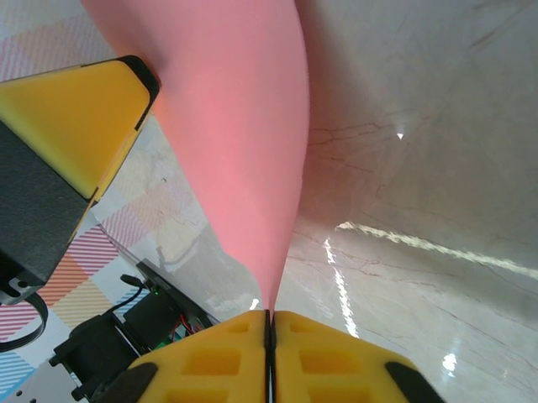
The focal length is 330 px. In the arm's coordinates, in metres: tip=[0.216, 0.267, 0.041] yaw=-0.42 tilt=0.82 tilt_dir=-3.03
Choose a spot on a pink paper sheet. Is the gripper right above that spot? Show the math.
Pink paper sheet: pixel (227, 58)
Going straight down, the gripper lands at: (338, 252)
Gap right in the image ≈ -0.043 m
Gap up in the image ≈ 0.053 m
Image right, in the arm's axes = (cos(yaw), sin(yaw)) = (cos(-0.42), sin(-0.42)) = (0.913, -0.408)
Image up, in the arm's axes = (-sin(yaw), cos(yaw)) = (0.408, 0.913)
Move = gap right × image right + gap up × image up = -0.043 × (0.913, -0.408) + 0.053 × (0.408, 0.913) = (-0.018, 0.066) m
Goal = tip + move = (0.216, 0.267) + (-0.018, 0.066) = (0.198, 0.333) m
Distance to move = √((-0.018)² + 0.066²) = 0.068 m
Lined up (within 0.02 m)? 0.068 ≥ 0.02, so no
